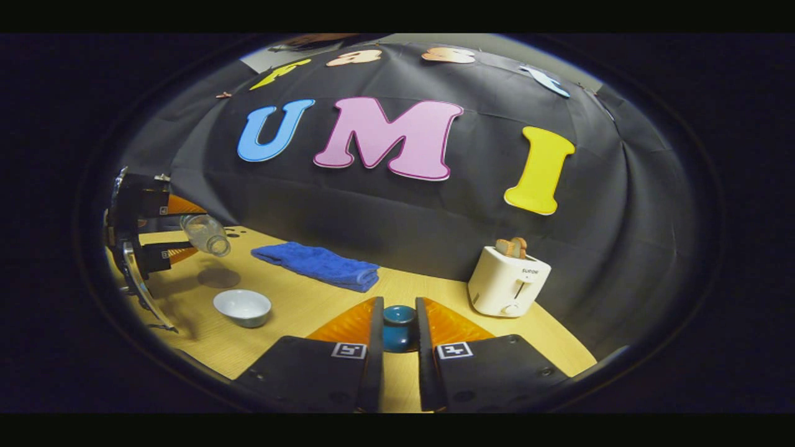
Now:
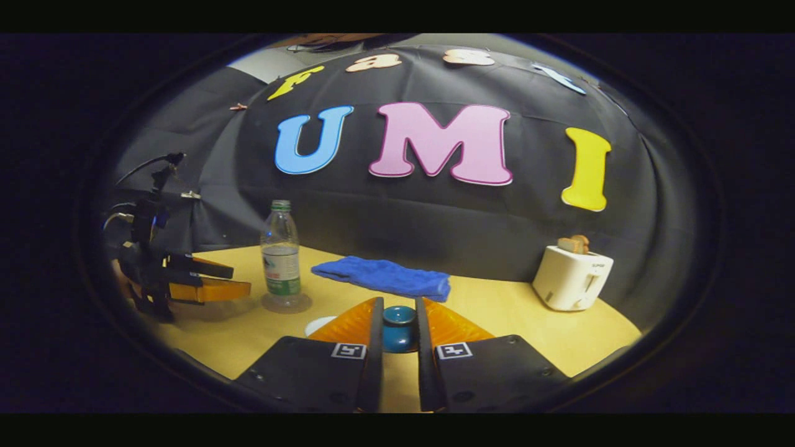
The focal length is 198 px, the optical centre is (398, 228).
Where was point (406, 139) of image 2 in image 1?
[352, 132]
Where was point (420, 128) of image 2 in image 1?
[368, 122]
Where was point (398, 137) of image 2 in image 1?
[345, 130]
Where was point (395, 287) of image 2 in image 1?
[319, 273]
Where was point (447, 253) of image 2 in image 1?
[380, 245]
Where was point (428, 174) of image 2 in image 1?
[366, 166]
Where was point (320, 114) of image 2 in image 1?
[285, 106]
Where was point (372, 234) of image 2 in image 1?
[312, 222]
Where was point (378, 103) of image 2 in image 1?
[338, 97]
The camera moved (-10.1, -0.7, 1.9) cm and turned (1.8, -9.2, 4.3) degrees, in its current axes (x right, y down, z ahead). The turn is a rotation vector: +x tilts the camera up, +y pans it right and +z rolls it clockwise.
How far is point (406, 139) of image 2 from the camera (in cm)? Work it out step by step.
In image 1: (352, 132)
Lens distortion: too large to triangulate
Estimated depth ~ 53.6 cm
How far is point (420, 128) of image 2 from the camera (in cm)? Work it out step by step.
In image 1: (368, 122)
Lens distortion: too large to triangulate
Estimated depth ~ 52.2 cm
